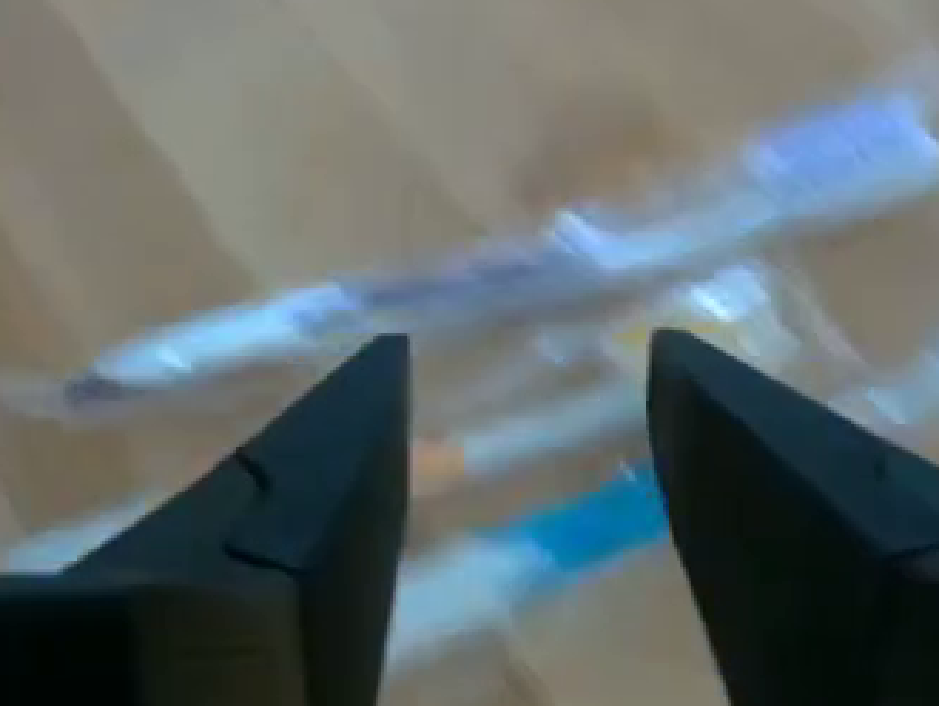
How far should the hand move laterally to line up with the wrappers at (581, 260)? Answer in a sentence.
I'd say 0.6 inches right.
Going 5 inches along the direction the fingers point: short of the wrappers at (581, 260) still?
No
